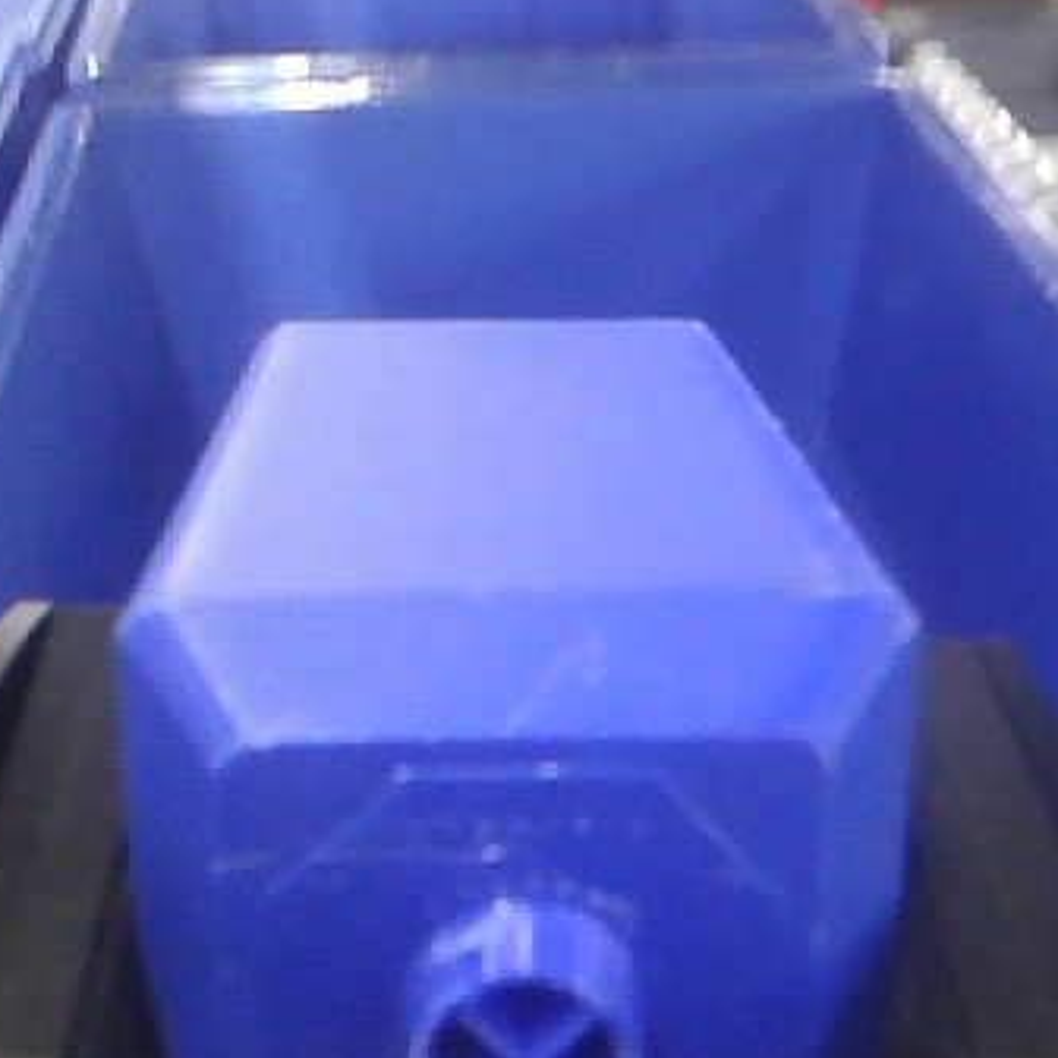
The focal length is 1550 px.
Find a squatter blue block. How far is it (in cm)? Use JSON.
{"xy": [517, 662], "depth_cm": 7.8}
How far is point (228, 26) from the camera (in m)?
1.05
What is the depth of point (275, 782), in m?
0.07
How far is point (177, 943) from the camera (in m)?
0.08
